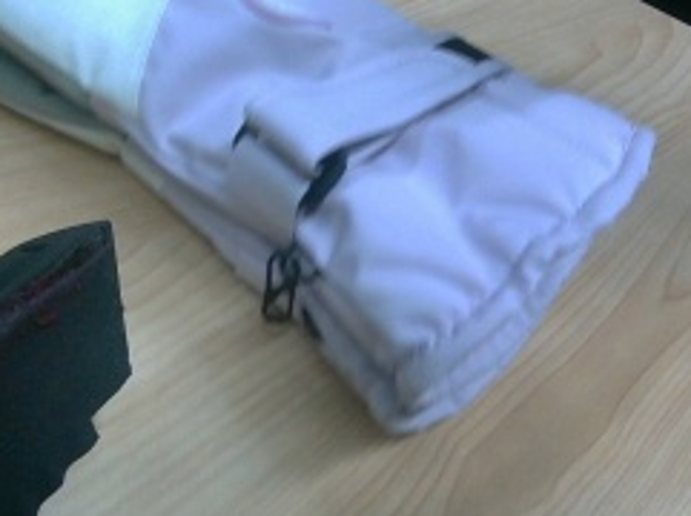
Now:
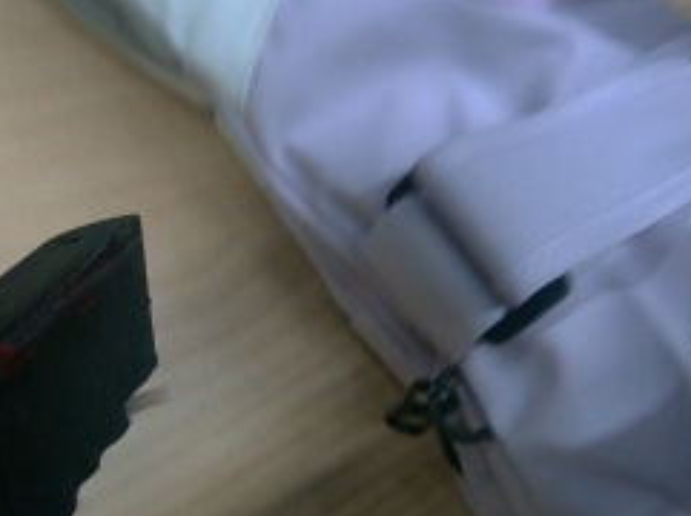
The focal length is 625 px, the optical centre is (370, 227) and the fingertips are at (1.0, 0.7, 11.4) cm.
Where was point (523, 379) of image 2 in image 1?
[331, 229]
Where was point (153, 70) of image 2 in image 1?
[68, 129]
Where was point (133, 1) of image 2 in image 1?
[52, 63]
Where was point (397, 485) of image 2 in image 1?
[287, 381]
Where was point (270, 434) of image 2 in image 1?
[184, 360]
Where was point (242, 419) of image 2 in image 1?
[161, 354]
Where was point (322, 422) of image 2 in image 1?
[224, 348]
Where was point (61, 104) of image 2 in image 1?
out of view
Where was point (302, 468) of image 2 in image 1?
[211, 379]
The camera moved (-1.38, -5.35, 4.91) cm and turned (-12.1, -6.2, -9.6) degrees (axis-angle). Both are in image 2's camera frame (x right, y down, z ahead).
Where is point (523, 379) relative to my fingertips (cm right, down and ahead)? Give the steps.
In image 1: (331, 229)
Lens distortion: small
Without the rotation = (331, 229) rotated by (12.1, 6.2, 9.6) degrees = (410, 95)
Shift in y = 95 - 379 = -284 px
Pixels from centre = 95 - 227 = -132 px
Depth = (focal length * move down - pixels from centre * move ahead) / shift = (625 * (-5.35) - (-132) * 4.91) / (-284) = (-3343.75 - (-648.12)) / (-284) = -2695.63 / (-284) = 9.5 cm
Right of the camera = (x - centre x) * depth / focal length = (523 - 370) * 9.5 / 625 = 2.3 cm
Down from the camera = (y - centre y) * depth / focal length = (379 - 227) * 9.5 / 625 = 2.3 cm
From the fingertips = (right, down, depth) - fingertips = (2.3, 2.3, 9.5) - (1.0, 0.7, 11.4) = (1.3, 1.6, -1.9) cm
Between the fingers? yes
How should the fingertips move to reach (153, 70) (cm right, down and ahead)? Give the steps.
In image 1: (68, 129)
Lens distortion: small
Without the rotation = (68, 129) rotated by (12.1, 6.2, 9.6) degrees = (163, -51)
Shift in y = -51 - 70 = -121 px
Pixels from centre = -51 - 227 = -278 px
Depth = (focal length * move down - pixels from centre * move ahead) / shift = (625 * (-5.35) - (-278) * 4.91) / (-121) = (-3343.75 - (-1364.98)) / (-121) = -1978.77 / (-121) = 16.4 cm
Right of the camera = (x - centre x) * depth / focal length = (153 - 370) * 16.4 / 625 = -5.7 cm
Down from the camera = (y - centre y) * depth / focal length = (70 - 227) * 16.4 / 625 = -4.1 cm
From the fingertips = (right, down, depth) - fingertips = (-5.7, -4.1, 16.4) - (1.0, 0.7, 11.4) = (-6.7, -4.8, 5.0) cm
Between the fingers? no
